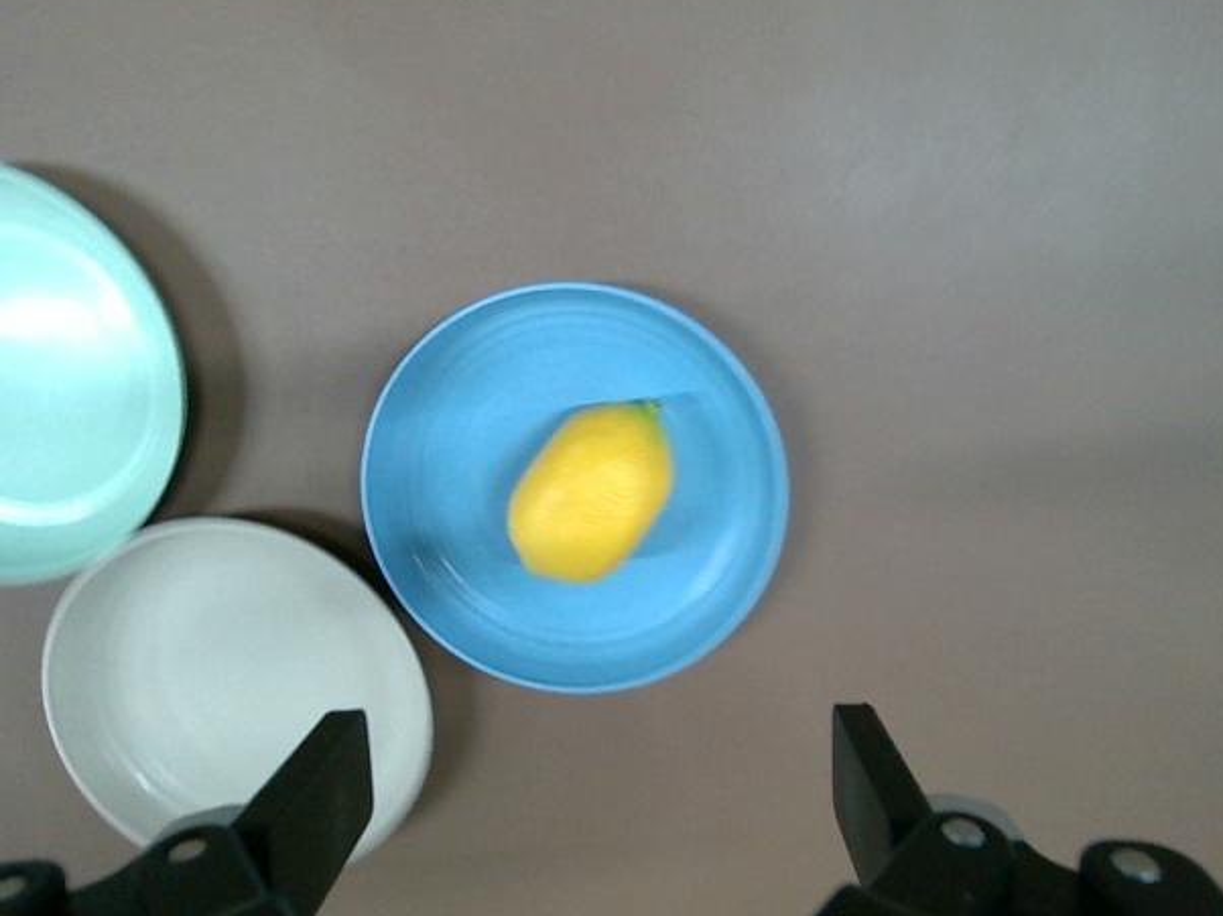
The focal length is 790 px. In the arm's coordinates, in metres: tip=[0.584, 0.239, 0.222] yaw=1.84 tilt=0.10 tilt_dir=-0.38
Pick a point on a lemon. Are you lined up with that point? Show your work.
Lemon: at (594, 490)
Spot straight below the gripper: (646, 507)
Error right in the picture: about -0.020 m
Error up in the picture: about 0.010 m
Picture right, in the arm's axes = (cos(yaw), sin(yaw)) = (cos(1.84), sin(1.84)) = (-0.266, 0.964)
Picture up, in the arm's axes = (-sin(yaw), cos(yaw)) = (-0.964, -0.266)
Move = error right * picture right + error up * picture up = -0.020 * (-0.266, 0.964) + 0.010 * (-0.964, -0.266) = (-0.004, -0.022) m
Goal = tip + move = (0.584, 0.239) + (-0.004, -0.022) = (0.580, 0.217) m
Length of the move = sqrt((-0.004)^2 + (-0.022)^2) = 0.022 m
Lined up (within 0.02 m)? 0.022 >= 0.02, so no
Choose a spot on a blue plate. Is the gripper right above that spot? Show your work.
Blue plate: at (476, 399)
Spot straight below the gripper: (646, 507)
Error right in the picture: about -0.082 m
Error up in the picture: about 0.036 m
Picture right, in the arm's axes = (cos(yaw), sin(yaw)) = (cos(1.84), sin(1.84)) = (-0.266, 0.964)
Picture up, in the arm's axes = (-sin(yaw), cos(yaw)) = (-0.964, -0.266)
Move = error right * picture right + error up * picture up = -0.082 * (-0.266, 0.964) + 0.036 * (-0.964, -0.266) = (-0.013, -0.089) m
Goal = tip + move = (0.584, 0.239) + (-0.013, -0.089) = (0.571, 0.150) m
Length of the move = sqrt((-0.013)^2 + (-0.089)^2) = 0.090 m
Lined up (within 0.02 m)? 0.090 >= 0.02, so no
